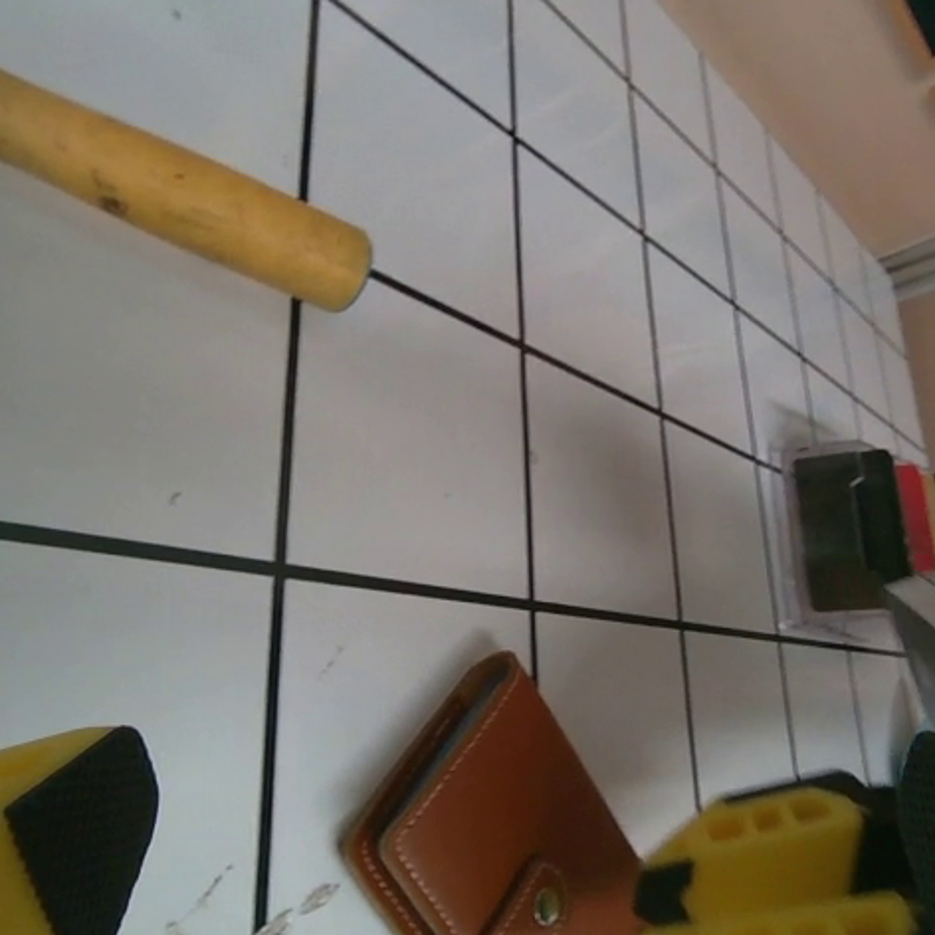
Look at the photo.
Approach-axis distance from fingertips to the wallet at <486, 846>, please. (in millimetres)
77 mm

I'm the arm. In my wrist camera, how far is the wallet at <486, 846> above or below where I'm pointing in millimetres?
down: 111 mm

